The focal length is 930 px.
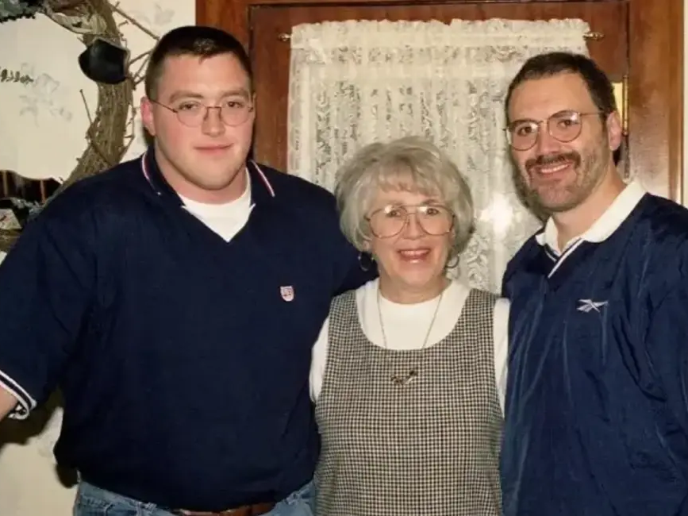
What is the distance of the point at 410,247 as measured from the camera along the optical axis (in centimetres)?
191

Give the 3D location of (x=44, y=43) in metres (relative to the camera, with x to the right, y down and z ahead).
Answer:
(-0.84, -0.60, 2.62)

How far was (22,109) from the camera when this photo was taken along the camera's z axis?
2640mm

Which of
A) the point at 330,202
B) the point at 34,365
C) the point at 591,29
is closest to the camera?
the point at 34,365

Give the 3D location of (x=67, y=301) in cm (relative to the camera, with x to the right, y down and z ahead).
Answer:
(-50, 8, 171)

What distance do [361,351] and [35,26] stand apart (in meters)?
1.41

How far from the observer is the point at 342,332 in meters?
1.98

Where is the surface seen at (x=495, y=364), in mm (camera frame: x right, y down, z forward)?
(310, 218, 1897)

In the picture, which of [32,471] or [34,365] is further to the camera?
[32,471]

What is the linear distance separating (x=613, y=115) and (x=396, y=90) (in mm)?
818

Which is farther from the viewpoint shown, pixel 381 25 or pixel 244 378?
pixel 381 25

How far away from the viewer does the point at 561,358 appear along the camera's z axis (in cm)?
173

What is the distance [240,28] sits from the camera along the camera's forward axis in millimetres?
2567

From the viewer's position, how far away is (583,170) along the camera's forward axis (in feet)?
5.70

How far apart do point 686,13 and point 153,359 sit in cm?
165

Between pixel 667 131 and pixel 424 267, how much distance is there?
36.3 inches

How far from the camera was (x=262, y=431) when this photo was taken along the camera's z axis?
181cm

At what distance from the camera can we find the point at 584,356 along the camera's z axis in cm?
170

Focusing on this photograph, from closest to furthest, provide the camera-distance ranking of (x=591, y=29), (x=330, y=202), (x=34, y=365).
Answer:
(x=34, y=365), (x=330, y=202), (x=591, y=29)

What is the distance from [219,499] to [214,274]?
0.43 meters

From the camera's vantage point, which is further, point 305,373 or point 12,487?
point 12,487

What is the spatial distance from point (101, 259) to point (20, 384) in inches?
10.5

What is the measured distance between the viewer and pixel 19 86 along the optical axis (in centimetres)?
264
